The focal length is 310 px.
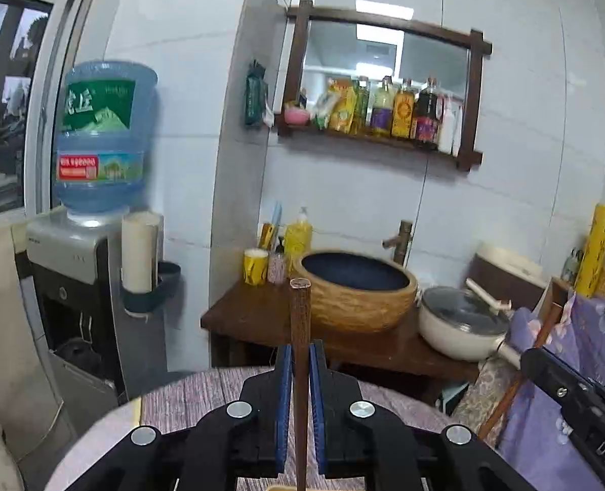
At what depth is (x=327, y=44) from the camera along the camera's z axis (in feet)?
3.287

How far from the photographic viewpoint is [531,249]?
102.9 cm

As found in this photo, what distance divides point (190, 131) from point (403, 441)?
84.6 centimetres

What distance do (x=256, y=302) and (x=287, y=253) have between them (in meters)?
0.232

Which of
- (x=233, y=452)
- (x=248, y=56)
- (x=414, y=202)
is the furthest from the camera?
(x=414, y=202)

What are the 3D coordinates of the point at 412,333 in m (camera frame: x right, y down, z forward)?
(0.331, 0.260, 0.860)

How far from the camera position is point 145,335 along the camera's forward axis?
80.6 cm

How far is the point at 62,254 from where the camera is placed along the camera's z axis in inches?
22.74

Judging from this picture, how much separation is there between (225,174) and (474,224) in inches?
35.76

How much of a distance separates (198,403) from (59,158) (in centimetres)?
65.7

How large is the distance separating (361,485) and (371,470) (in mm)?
445

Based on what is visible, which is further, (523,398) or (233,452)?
(523,398)

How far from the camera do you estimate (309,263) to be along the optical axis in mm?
986

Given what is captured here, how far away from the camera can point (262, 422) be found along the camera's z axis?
0.074m

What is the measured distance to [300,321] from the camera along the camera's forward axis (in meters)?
0.110

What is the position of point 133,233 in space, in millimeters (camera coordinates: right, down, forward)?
(-368, -31, 607)

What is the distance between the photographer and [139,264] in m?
0.632

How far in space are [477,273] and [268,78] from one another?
3.223ft

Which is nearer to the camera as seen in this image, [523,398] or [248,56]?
[523,398]

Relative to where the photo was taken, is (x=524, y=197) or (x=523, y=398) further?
(x=524, y=197)

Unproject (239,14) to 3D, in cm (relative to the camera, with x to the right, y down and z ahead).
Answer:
(-16.7, -62.8, 65.5)

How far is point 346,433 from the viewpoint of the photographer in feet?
0.225

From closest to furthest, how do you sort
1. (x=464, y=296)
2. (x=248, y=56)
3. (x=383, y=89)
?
(x=248, y=56) → (x=464, y=296) → (x=383, y=89)
